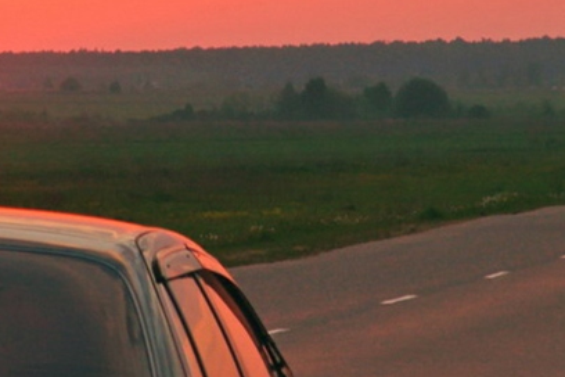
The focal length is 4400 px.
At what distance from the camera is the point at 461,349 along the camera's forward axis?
37.9 meters

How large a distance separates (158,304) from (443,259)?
54973 millimetres

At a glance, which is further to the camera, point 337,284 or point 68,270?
point 337,284

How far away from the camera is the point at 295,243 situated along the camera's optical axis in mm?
73561

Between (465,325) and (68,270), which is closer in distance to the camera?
(68,270)

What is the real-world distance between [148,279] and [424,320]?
3459cm

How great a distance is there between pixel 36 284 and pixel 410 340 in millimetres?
30816

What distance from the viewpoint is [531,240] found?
73.8 metres

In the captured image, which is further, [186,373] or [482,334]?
[482,334]

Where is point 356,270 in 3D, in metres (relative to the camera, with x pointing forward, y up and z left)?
(58.66, -1.10, -0.99)

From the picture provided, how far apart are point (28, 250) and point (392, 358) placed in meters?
27.3

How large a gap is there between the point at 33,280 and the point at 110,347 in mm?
335

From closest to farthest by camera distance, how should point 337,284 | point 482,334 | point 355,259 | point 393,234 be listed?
1. point 482,334
2. point 337,284
3. point 355,259
4. point 393,234

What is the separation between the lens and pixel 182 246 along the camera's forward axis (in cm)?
1024

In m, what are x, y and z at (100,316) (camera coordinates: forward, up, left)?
(8.61, -0.25, 0.36)

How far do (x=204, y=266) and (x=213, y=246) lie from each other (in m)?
62.0

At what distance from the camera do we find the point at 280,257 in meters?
64.8

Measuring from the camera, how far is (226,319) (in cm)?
1043

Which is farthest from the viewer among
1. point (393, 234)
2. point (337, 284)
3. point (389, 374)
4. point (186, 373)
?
point (393, 234)

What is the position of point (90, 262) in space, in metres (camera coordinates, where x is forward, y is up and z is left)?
(8.93, -0.15, 0.39)

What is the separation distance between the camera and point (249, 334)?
11.0m

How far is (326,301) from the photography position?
4815 cm

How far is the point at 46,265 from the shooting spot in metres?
8.85
